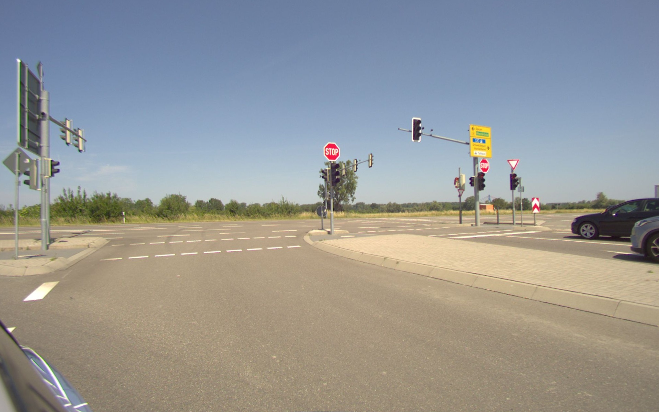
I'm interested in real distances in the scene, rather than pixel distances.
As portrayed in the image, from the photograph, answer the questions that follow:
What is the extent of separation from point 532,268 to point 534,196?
1365 cm

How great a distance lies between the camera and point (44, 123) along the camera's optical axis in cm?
1350

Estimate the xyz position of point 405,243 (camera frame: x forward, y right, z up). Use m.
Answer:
(10.47, 2.47, -1.15)

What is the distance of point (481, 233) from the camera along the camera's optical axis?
605 inches

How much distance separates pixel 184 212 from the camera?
124 ft

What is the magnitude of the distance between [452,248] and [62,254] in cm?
1220

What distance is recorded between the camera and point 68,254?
11.2 m

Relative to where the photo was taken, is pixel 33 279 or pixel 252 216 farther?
pixel 252 216

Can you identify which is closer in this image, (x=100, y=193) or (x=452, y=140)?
(x=452, y=140)

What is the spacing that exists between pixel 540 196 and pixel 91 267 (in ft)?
63.2

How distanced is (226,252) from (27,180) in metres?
8.79

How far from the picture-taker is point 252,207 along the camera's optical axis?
4109 cm

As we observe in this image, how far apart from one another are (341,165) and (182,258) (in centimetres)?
3028

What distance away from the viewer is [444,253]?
806 cm

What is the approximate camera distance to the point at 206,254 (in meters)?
10.6

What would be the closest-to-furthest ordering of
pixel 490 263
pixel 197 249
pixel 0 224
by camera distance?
pixel 490 263 → pixel 197 249 → pixel 0 224

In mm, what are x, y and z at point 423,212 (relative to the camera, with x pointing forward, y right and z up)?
(53831, 15592, -1132)

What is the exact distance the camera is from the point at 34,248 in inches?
489

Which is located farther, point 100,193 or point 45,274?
point 100,193

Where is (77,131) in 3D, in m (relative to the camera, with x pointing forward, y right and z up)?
(19.65, -14.17, 4.10)

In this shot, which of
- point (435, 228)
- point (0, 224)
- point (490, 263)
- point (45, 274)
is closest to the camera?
point (490, 263)

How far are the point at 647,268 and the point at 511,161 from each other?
65.0 feet

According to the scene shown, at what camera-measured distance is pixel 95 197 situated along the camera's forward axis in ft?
111
